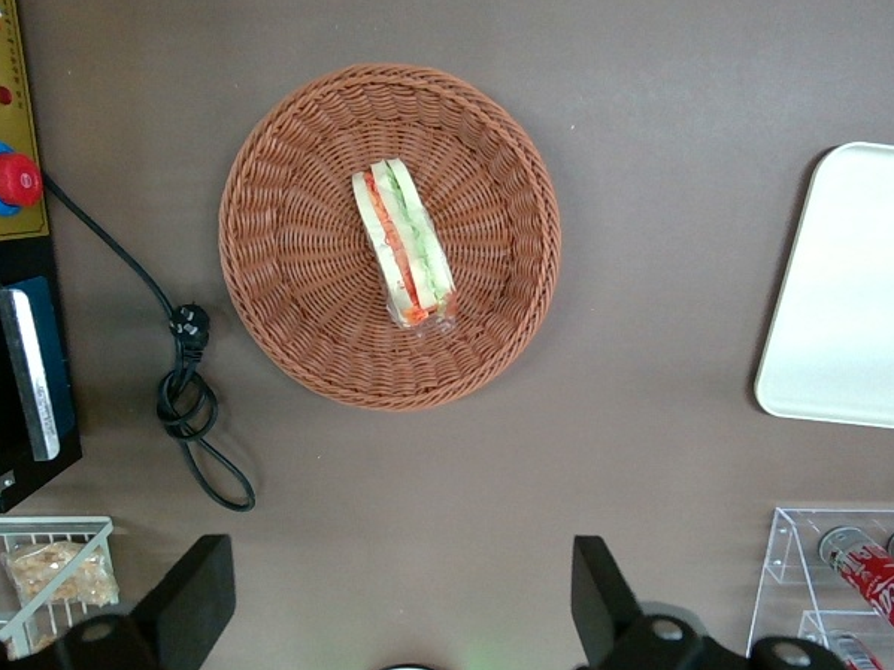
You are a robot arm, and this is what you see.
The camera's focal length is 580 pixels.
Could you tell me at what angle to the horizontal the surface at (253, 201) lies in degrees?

Around 60 deg

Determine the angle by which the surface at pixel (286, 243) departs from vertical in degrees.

Around 89 deg

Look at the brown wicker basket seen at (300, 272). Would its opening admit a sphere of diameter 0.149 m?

Yes

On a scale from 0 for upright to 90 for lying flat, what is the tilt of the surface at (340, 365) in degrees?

Around 36 deg

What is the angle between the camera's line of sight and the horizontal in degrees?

Around 76 deg

